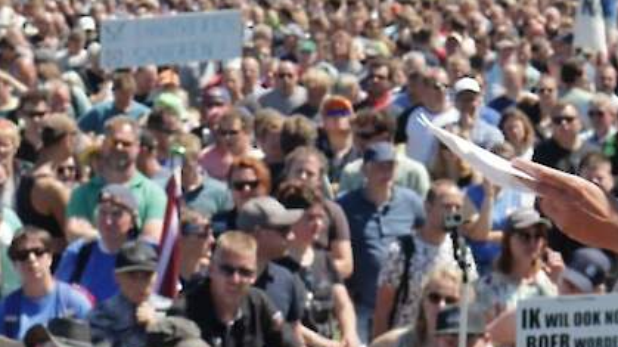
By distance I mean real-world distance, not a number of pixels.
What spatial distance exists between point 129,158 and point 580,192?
9.07m

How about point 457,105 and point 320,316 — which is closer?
point 320,316

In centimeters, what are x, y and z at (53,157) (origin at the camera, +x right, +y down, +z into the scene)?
(-127, -8, 1271)

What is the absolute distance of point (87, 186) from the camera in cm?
1184

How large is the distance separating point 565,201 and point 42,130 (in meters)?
10.4

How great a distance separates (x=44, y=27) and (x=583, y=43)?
6.74 meters

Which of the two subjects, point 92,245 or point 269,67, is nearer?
point 92,245

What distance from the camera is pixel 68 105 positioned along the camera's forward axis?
15.6m

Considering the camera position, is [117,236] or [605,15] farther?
[605,15]

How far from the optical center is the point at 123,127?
1195cm

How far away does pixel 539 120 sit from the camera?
1575cm

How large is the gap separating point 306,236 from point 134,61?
609 centimetres

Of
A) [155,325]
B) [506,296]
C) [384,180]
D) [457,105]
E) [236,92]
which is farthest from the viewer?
[236,92]

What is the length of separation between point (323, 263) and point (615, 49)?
964cm

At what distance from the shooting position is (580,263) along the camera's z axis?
394 inches

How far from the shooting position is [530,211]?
9.97 metres

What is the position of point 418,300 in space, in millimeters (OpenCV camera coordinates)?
(406, 471, 9450)

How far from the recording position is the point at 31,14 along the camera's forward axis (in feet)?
87.1

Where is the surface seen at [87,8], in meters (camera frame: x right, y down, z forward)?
(-2.63, -1.96, 30.25)

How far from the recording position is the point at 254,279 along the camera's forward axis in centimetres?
928

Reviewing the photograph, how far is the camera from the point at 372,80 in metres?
16.7

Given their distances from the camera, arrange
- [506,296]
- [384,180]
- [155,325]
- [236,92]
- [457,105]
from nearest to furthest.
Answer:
[155,325] < [506,296] < [384,180] < [457,105] < [236,92]

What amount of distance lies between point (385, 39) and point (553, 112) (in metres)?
8.53
